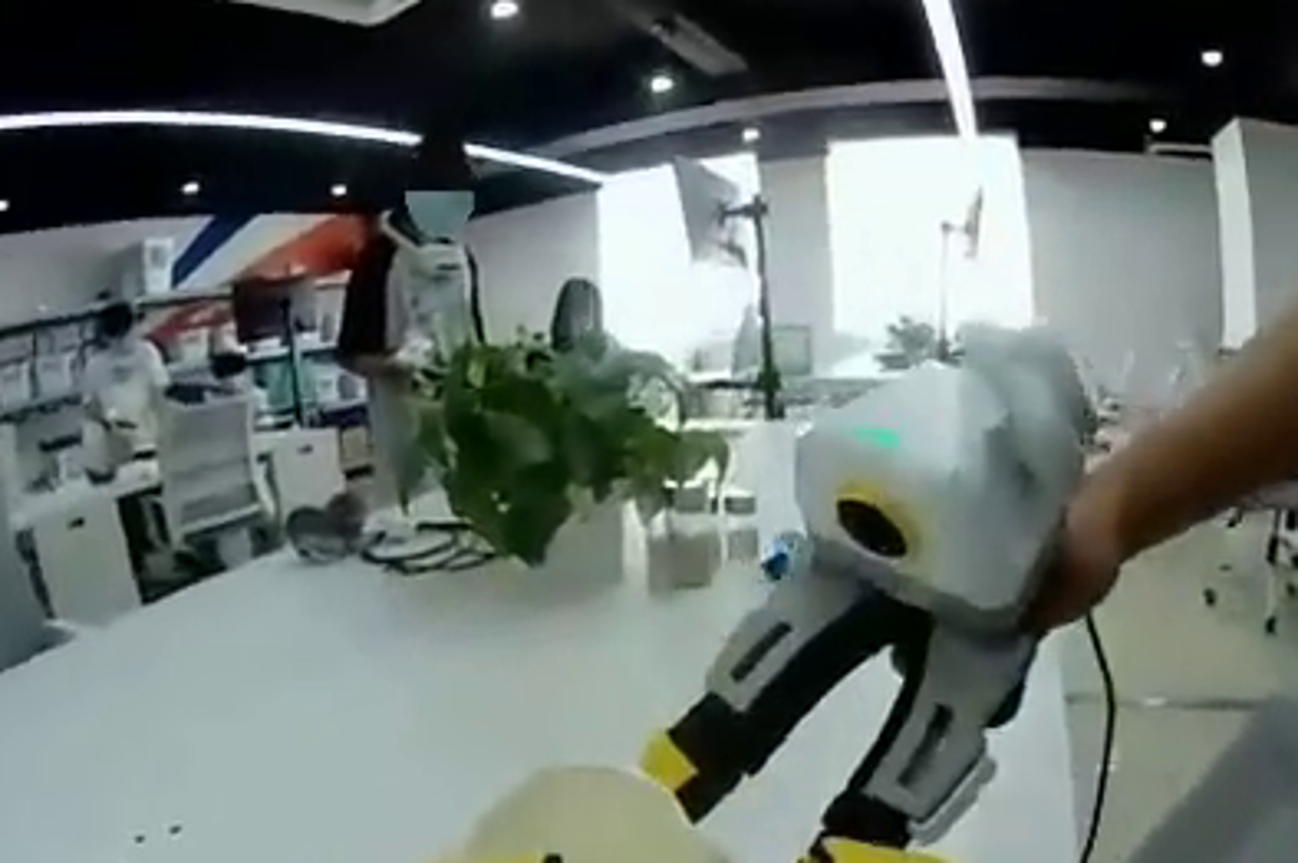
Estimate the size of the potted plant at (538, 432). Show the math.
Actual span ≈ 27.9 cm
Endpoints: (442, 485), (645, 375)
Span in the image = √((645 − 442)² + (485 − 375)²) = 231 px
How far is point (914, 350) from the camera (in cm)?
411.5
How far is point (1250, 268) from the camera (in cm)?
328.2
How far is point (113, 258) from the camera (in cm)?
361.3
